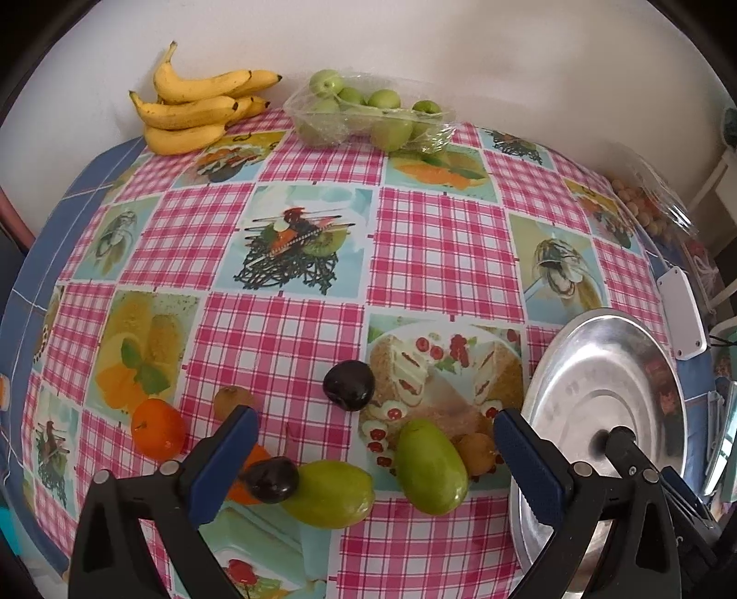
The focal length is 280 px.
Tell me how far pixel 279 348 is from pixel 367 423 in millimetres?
76

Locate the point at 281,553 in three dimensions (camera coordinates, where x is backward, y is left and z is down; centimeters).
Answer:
(-12.7, 5.8, 14.3)

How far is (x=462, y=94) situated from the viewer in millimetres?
287

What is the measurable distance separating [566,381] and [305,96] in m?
0.387

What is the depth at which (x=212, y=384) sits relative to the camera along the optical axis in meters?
0.168

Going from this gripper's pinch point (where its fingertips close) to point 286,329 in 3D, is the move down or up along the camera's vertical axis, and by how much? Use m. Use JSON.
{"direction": "up", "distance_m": 0.032}

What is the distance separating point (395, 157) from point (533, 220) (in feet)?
0.522

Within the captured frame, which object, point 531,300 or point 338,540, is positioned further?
point 531,300

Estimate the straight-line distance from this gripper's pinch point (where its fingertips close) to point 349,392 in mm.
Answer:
26

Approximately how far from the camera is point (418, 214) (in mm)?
233

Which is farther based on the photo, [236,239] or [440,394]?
[236,239]

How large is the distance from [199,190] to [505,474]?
380 millimetres

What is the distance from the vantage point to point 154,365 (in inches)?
6.65

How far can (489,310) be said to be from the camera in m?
0.201

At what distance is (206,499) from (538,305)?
0.245 meters

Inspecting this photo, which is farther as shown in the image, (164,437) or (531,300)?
(531,300)

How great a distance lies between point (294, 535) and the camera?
0.134 meters

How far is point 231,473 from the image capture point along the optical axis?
0.257 ft

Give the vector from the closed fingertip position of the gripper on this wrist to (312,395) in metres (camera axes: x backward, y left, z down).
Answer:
(-0.041, 0.038, 0.010)

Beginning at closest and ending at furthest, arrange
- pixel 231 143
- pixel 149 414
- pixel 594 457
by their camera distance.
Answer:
pixel 149 414, pixel 594 457, pixel 231 143

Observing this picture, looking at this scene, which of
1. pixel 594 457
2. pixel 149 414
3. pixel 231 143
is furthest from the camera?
pixel 231 143

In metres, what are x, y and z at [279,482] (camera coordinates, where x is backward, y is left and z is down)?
(-0.109, 0.043, 0.071)

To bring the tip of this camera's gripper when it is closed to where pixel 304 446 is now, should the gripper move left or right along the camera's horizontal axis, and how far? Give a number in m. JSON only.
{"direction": "left", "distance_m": 0.042}

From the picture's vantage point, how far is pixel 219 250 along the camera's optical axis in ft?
0.689

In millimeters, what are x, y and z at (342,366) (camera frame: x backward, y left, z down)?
(-160, 17, 24)

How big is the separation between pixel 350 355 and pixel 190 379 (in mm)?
118

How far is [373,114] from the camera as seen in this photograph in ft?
0.713
